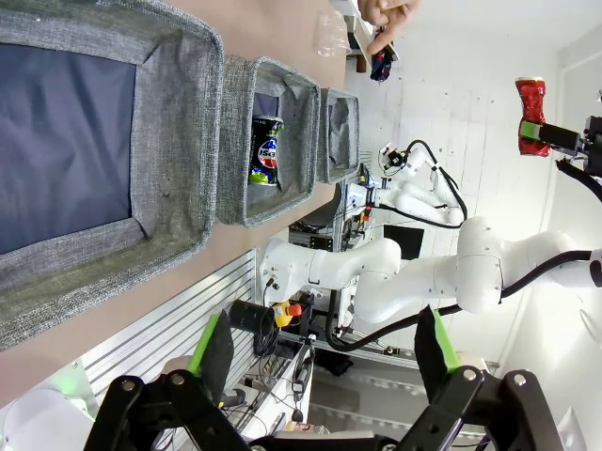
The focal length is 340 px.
| Euclidean distance pixel <429, 354> to pixel <360, 176> (meters) | 2.29 |
| farther target (pixel <413, 113>, pixel <100, 273>) | pixel <413, 113> |
| estimated depth of pixel <360, 176> (meters) | 2.35 |
| pixel <413, 113> distance from pixel <533, 178> (meters) | 1.46 |
| pixel <533, 178> depth estimate (meters) | 2.95 |
| distance between pixel <475, 168> and pixel <100, 273> (meters) | 3.55 |
| pixel <475, 168> distance to camera (meters) | 3.16 |
